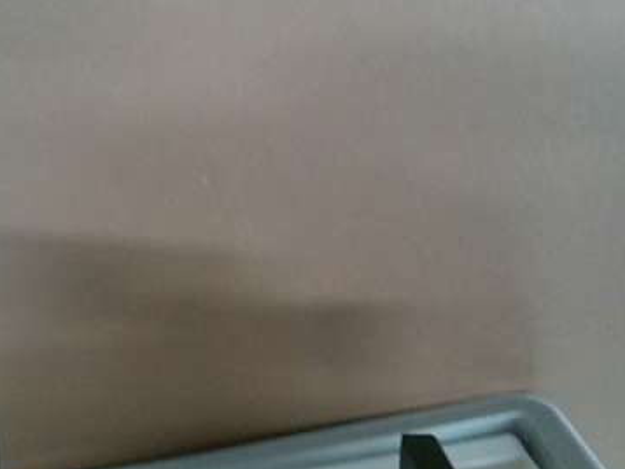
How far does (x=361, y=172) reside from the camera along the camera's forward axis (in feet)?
0.76

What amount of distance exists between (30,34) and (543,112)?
0.547 ft

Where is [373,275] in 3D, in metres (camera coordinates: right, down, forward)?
(0.022, 0.015, 0.250)

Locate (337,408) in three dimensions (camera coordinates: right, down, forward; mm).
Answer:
(9, 69, 275)

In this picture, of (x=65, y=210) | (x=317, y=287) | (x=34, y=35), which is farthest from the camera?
(x=317, y=287)

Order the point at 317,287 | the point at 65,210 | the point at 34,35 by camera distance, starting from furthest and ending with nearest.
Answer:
the point at 317,287
the point at 65,210
the point at 34,35

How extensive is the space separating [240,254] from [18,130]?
0.09 meters

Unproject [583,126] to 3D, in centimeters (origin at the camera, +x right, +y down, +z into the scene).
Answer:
(9.0, -3.6, 23.5)

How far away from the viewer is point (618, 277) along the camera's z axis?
0.26 m

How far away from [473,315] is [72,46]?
172 mm

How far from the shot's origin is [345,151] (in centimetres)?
22.9

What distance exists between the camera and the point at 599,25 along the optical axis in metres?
0.22

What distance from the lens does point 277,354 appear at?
0.854 feet

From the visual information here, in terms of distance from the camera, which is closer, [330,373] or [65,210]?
[65,210]

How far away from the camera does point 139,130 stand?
21.7cm

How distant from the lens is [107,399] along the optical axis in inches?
10.26

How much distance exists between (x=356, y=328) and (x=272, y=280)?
0.125ft

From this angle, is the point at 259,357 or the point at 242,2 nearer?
the point at 242,2

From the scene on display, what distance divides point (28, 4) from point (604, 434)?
0.901 ft

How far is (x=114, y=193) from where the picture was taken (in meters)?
0.23

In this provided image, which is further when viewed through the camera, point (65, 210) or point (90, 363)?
point (90, 363)

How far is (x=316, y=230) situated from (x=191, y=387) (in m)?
0.08

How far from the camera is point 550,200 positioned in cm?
24.5
